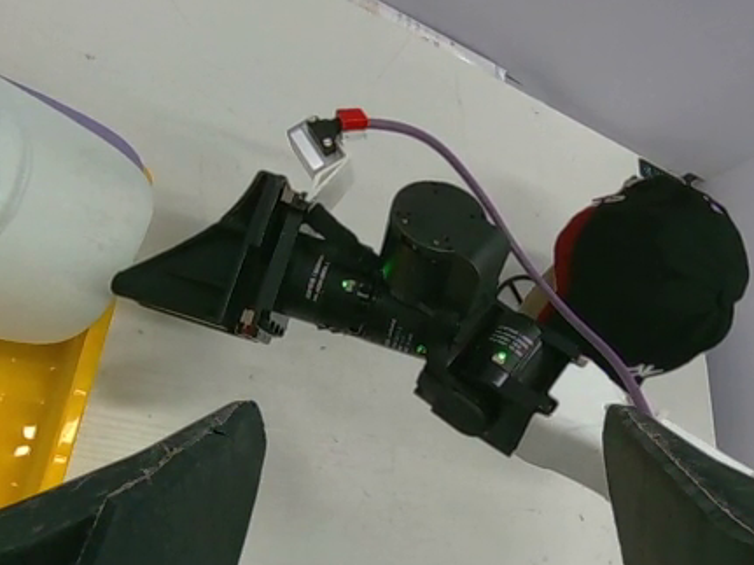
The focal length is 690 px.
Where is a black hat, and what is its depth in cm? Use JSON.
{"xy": [649, 261], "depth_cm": 59.8}
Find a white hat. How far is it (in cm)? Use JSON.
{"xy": [32, 203], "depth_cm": 43.3}
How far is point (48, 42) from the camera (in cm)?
56.2
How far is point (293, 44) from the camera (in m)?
0.709
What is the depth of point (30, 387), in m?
0.483
